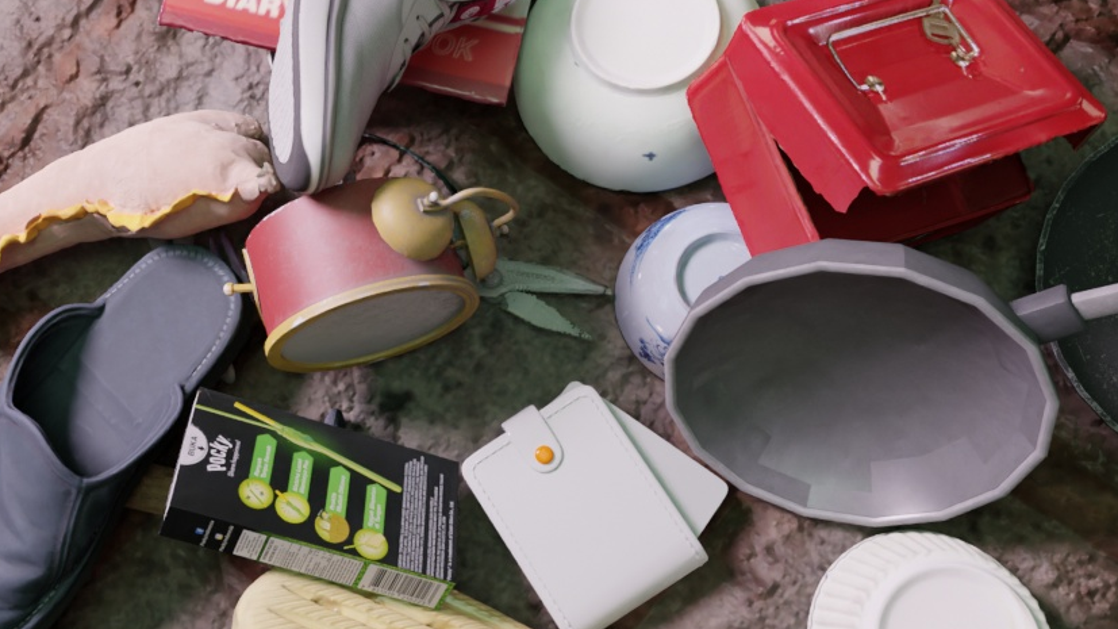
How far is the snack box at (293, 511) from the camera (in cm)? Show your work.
Opposite edges: (176, 460), (455, 537)
True span across the line of sight ≈ 15.1 cm
Span in the image = √((455 - 176)² + (537 - 460)²) = 289 px
Focal length ≈ 1240 px
Distance = focal length · true span / span in the image = 1240 · 15.1 / 289 = 64.8 cm
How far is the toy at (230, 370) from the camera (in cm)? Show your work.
Opposite edges: (162, 240), (234, 381)
True span across the line of sight ≈ 9.5 cm
Span in the image = √((234 - 162)² + (381 - 240)²) = 158 px
Distance = focal length · true span / span in the image = 1240 · 9.5 / 158 = 74.6 cm
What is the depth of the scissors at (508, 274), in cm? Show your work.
Opposite edges: (367, 132), (593, 296)
True span across the line of sight ≈ 16.6 cm
Span in the image = √((593 - 367)² + (296 - 132)²) = 279 px
Distance = focal length · true span / span in the image = 1240 · 16.6 / 279 = 73.8 cm
